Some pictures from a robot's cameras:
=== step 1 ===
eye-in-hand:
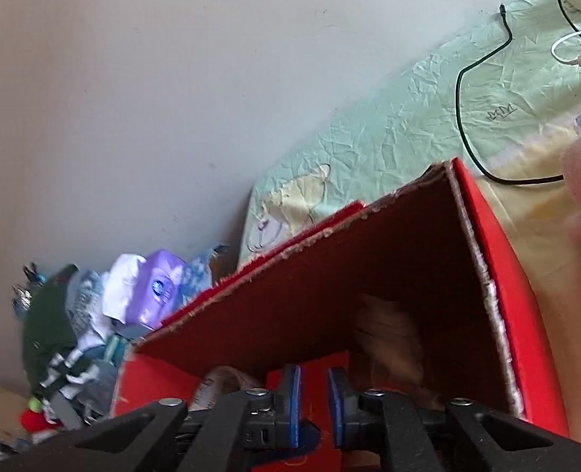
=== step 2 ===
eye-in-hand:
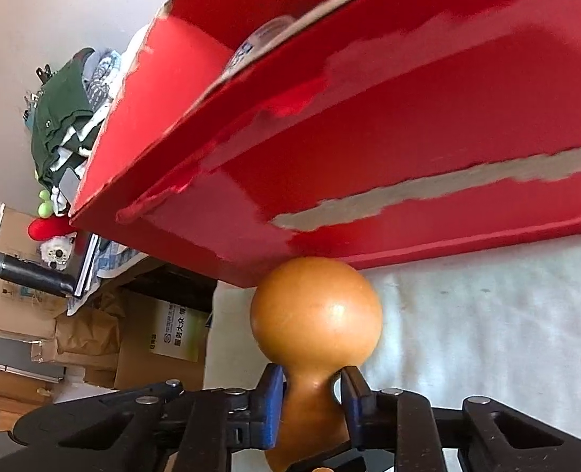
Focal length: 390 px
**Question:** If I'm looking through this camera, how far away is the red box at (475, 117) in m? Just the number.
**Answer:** 0.087

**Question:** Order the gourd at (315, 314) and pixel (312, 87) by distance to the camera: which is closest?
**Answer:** pixel (312, 87)

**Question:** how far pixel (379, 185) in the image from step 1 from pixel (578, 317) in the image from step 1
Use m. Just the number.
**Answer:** 0.259

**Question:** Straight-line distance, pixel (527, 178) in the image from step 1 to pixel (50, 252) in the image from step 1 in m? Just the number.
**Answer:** 0.919

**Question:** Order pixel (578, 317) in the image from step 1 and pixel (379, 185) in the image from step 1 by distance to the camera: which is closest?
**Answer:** pixel (578, 317) in the image from step 1

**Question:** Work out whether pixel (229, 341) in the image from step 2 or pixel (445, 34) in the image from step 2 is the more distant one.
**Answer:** pixel (229, 341) in the image from step 2

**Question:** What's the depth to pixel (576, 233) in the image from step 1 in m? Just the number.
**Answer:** 0.204

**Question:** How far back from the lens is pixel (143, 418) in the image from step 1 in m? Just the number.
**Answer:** 0.076

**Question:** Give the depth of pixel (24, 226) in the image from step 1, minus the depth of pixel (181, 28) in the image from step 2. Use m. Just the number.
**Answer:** 0.487

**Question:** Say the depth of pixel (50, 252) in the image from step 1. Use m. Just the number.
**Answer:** 0.808

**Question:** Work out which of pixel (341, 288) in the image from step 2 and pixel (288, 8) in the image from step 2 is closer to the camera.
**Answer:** pixel (341, 288) in the image from step 2

